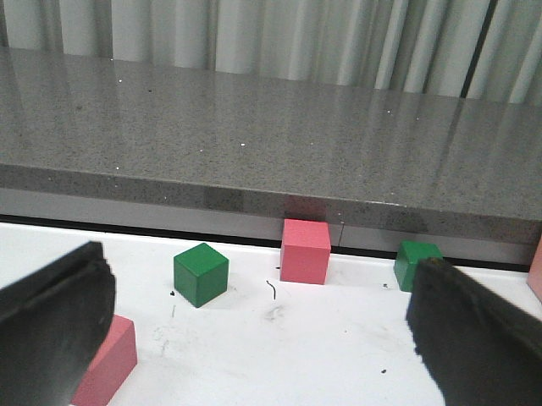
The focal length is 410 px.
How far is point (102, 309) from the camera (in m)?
0.091
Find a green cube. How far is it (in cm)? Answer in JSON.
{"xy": [200, 268], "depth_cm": 47.9}
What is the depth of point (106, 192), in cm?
57.6
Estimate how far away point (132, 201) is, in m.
0.584
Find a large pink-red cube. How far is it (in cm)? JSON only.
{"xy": [306, 249], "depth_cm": 51.9}
